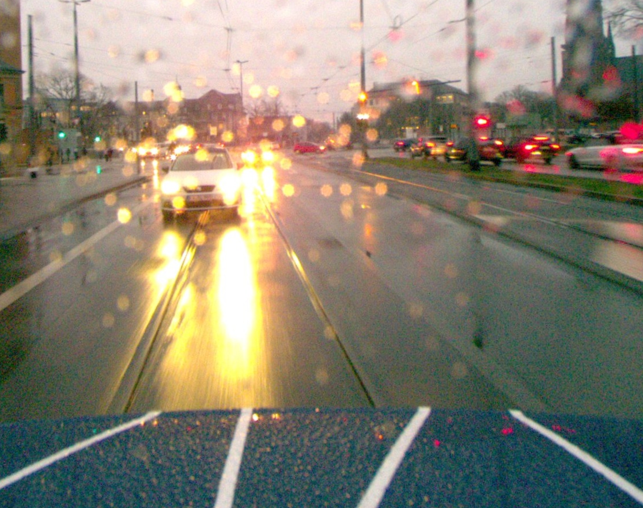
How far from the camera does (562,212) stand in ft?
37.4

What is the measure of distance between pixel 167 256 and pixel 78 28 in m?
40.4

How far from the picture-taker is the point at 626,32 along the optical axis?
5352 centimetres

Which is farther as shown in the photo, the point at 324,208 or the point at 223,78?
the point at 223,78

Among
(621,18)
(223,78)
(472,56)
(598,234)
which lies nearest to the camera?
(598,234)

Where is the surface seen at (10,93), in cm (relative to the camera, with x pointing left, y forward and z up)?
(3635, 5449, 1818)

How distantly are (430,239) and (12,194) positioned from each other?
46.3 feet

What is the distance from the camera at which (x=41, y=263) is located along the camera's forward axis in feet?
24.6

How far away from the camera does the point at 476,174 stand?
68.3 ft

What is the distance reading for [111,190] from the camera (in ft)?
59.1

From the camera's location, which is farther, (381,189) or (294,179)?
(294,179)

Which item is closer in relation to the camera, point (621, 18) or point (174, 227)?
point (174, 227)

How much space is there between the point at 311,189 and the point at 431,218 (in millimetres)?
7424

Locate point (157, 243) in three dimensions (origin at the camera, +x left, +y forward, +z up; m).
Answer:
(2.84, 8.79, 0.17)

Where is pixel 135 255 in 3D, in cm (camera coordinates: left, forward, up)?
(289, 792, -4)

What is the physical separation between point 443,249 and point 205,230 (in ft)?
16.0

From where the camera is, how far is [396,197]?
14537 mm

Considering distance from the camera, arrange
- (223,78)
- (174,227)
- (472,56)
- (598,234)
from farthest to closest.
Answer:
(223,78), (472,56), (174,227), (598,234)

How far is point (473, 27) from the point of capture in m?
19.9

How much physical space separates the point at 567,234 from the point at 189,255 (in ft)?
19.9

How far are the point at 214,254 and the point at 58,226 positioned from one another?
5.11 meters

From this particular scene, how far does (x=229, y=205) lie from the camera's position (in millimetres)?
10828

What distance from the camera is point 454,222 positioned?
34.0 feet
